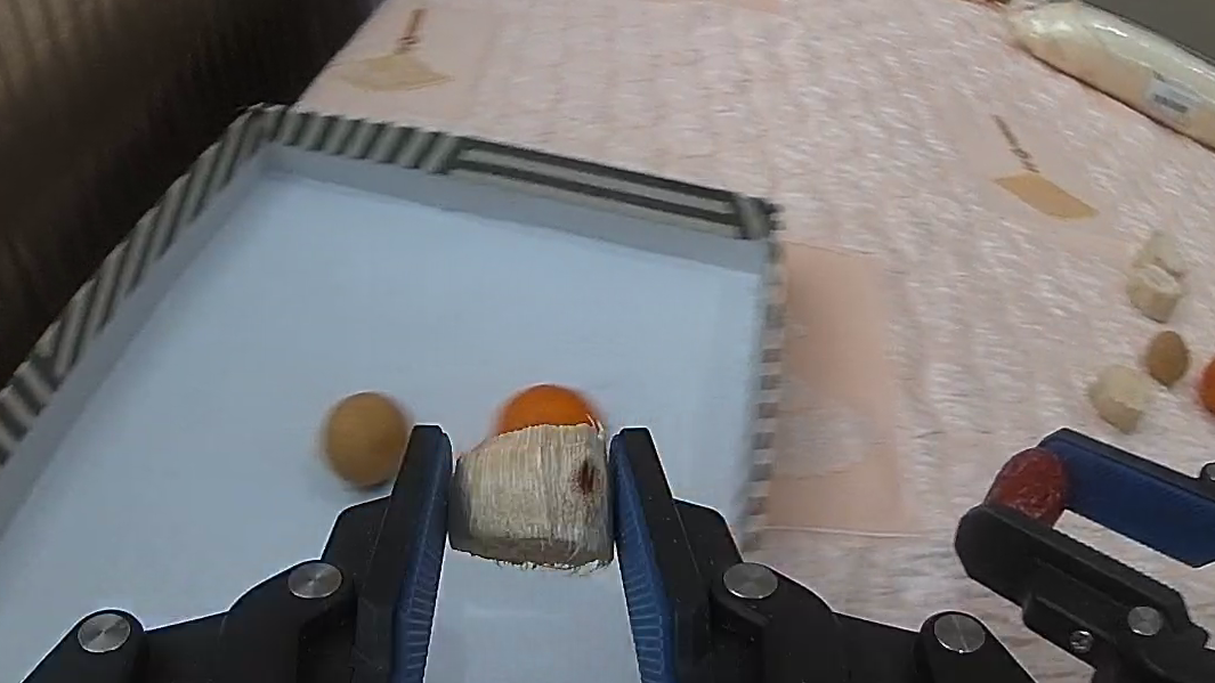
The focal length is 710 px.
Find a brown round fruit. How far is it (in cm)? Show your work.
Pixel: (366, 427)
Edges: (351, 486), (375, 392)
Span in the image = sqrt((375 - 351)**2 + (486 - 392)**2) = 97 px
Real span ~ 2.8 cm
Distance = focal length * real span / span in the image = 710 * 2.8 / 97 = 20.5 cm
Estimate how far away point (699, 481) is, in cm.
20.5
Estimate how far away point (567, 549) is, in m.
0.10
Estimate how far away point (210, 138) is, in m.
0.52
